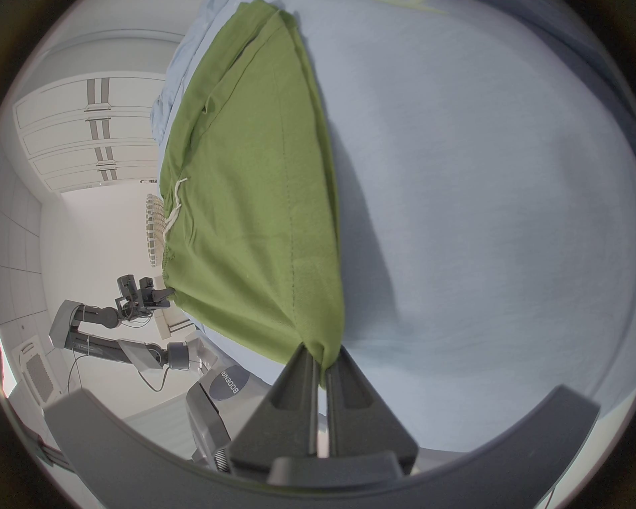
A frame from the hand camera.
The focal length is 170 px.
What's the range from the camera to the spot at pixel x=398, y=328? 81 mm
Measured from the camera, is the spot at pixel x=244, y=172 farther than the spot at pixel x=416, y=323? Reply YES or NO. YES
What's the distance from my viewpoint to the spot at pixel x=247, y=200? 119 mm
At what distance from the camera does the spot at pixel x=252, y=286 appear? 136 mm
